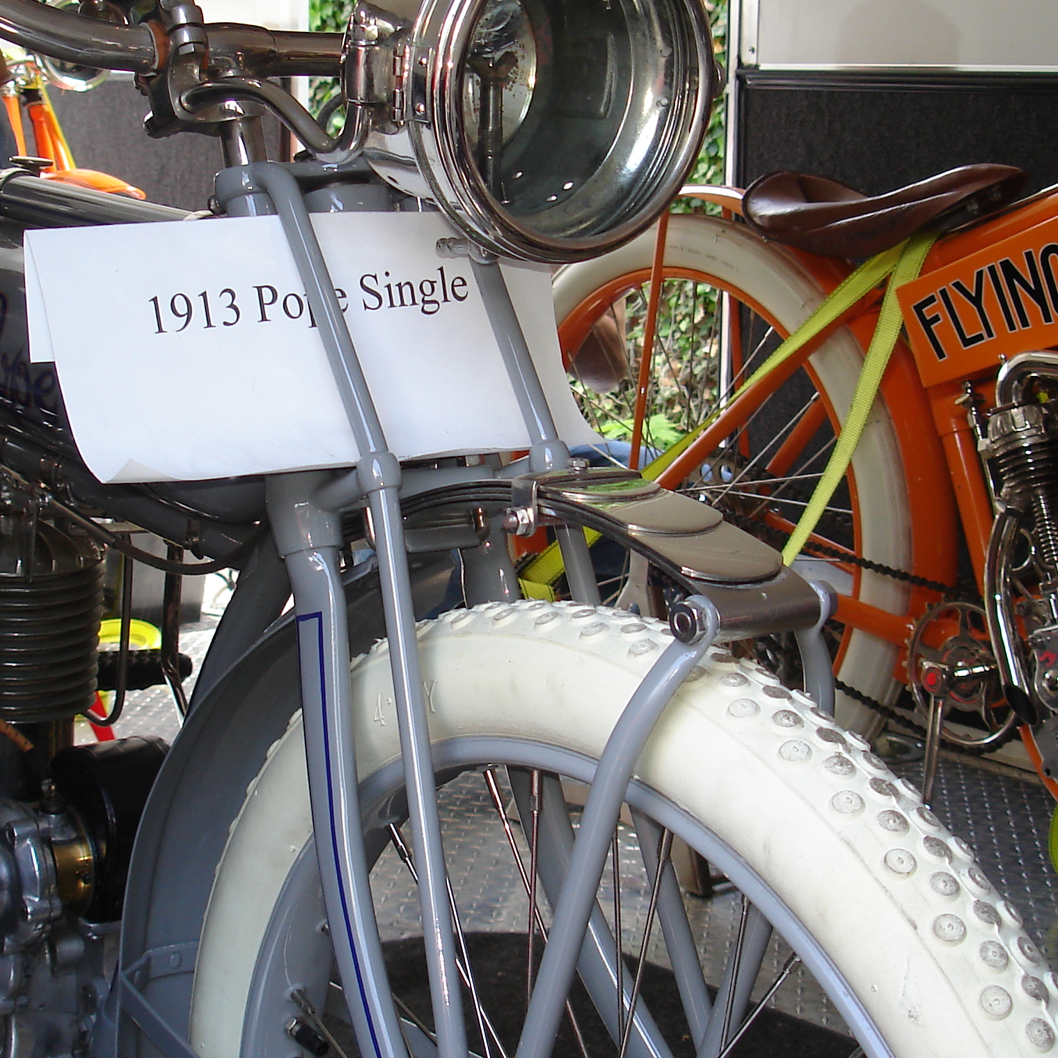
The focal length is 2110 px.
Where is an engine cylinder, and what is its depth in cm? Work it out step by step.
Location: (28, 619)
Edges: (24, 511), (32, 722)
Span in pixels = √((32 − 24)² + (722 − 511)²) = 211 px
True span ≈ 14.4 cm
Depth = focal length × true span / span in pixels = 2110 × 14.4 / 211 = 144.0 cm
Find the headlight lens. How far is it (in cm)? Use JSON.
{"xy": [548, 72], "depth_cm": 115.7}
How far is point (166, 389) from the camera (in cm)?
115.9
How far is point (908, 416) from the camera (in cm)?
241.8
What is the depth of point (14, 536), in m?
1.466
